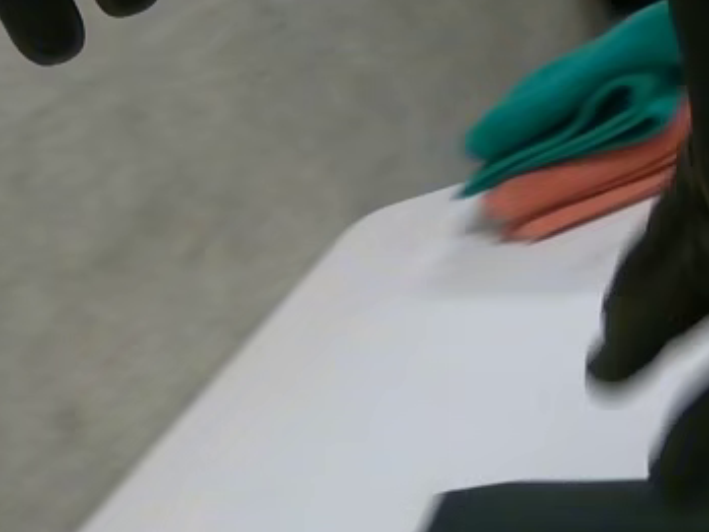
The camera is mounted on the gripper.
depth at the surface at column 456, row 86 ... 121.7 centimeters
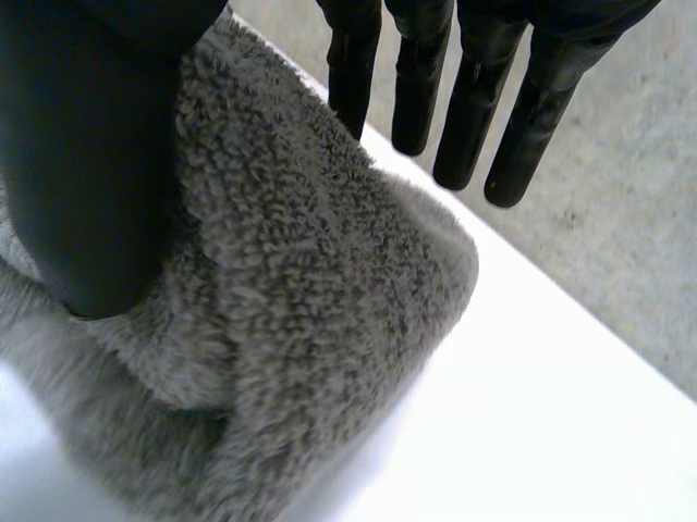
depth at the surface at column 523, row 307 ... 39.0 centimeters
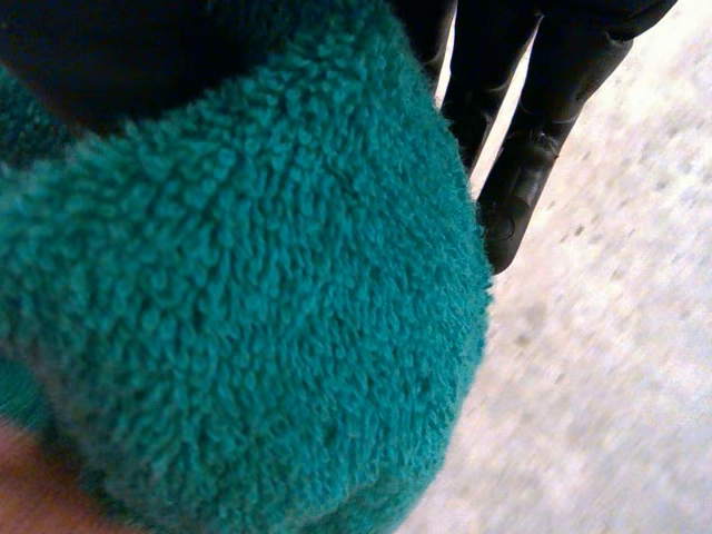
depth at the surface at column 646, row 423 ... 44.6 centimeters
